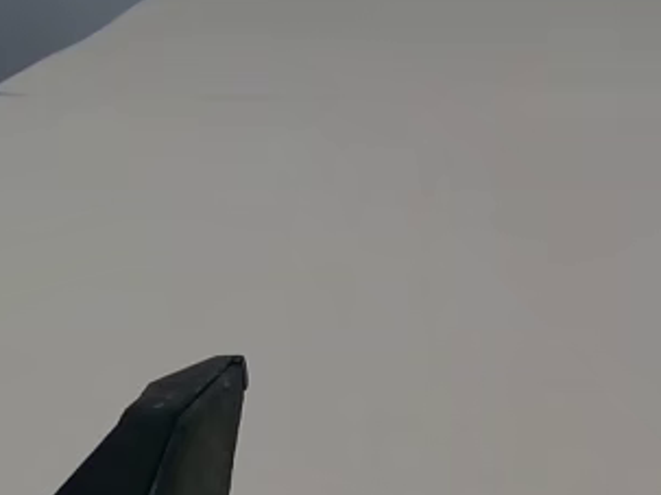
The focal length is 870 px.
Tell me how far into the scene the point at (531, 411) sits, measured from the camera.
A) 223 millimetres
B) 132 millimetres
A)
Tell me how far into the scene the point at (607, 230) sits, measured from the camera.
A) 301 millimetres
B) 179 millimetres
A)
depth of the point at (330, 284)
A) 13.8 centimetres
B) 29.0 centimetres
B)
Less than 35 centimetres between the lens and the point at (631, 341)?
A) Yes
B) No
A)
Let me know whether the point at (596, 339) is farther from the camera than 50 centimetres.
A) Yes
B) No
B)
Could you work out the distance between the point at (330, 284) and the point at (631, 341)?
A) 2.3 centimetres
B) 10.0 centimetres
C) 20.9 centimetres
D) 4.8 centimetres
B)
